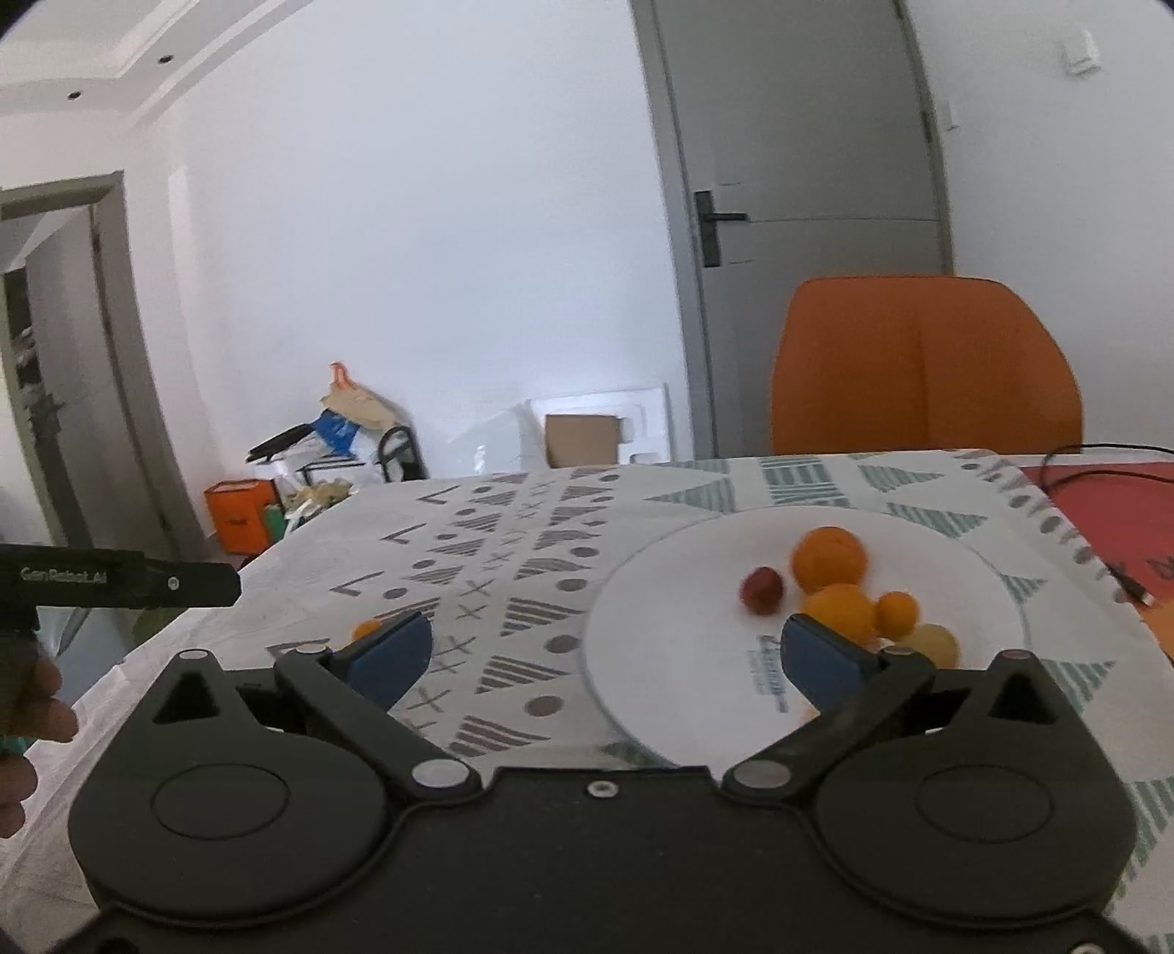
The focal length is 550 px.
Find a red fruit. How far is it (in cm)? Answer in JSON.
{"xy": [760, 594], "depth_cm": 27.9}
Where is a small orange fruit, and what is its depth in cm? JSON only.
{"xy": [899, 610], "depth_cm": 23.5}
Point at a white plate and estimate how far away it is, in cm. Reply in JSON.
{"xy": [682, 667], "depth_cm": 25.2}
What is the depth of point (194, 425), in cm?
215.1
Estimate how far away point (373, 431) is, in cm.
179.9
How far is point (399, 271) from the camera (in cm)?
174.8
